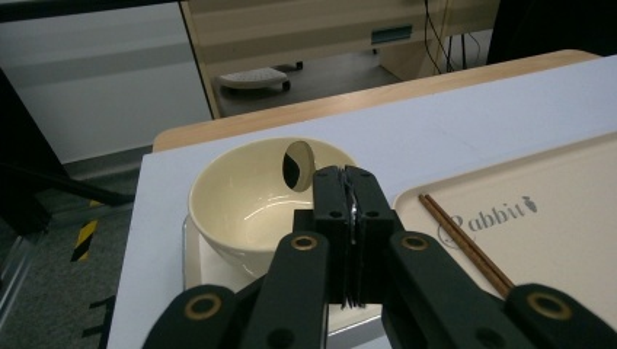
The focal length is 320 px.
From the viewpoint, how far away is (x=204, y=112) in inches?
54.94

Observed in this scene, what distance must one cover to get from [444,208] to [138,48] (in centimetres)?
128.0

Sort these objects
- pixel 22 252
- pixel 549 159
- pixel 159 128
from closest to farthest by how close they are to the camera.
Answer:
1. pixel 549 159
2. pixel 22 252
3. pixel 159 128

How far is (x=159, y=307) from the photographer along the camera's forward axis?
226 mm

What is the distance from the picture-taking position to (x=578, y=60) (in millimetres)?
573

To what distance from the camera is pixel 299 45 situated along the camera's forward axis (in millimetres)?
1408

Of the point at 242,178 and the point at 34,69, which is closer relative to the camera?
the point at 242,178

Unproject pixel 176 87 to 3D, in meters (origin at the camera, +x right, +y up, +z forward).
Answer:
(-0.546, 0.358, 1.299)

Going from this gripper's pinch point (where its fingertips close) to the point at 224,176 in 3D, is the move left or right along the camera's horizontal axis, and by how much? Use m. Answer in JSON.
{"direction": "left", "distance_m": 0.076}

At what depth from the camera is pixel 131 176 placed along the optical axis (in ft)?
4.525

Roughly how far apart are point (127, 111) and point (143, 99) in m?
0.085

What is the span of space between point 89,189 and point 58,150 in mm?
312

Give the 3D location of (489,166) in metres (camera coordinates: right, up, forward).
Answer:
(0.176, 0.008, 0.307)

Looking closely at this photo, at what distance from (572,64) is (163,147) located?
650 millimetres

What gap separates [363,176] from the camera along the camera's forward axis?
111mm

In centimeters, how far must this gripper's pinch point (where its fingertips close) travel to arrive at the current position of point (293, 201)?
17.1

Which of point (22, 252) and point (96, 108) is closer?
point (22, 252)

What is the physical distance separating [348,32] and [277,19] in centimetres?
33.0

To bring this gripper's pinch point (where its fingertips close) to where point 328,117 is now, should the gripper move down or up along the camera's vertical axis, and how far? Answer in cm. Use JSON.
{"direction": "up", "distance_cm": 8.5}

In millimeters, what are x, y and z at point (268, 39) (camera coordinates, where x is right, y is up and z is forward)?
(-176, 581, 1359)

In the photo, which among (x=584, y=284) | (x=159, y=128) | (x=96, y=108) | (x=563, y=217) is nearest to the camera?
(x=584, y=284)

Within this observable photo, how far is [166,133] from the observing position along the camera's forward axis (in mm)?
461

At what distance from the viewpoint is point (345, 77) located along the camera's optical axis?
6.454 feet

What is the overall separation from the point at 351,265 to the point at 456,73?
576 mm

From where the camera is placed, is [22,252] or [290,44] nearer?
[22,252]

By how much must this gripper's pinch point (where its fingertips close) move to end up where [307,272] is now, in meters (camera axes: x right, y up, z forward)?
(-0.010, -0.012, -0.050)

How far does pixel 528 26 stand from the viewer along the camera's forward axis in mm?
1256
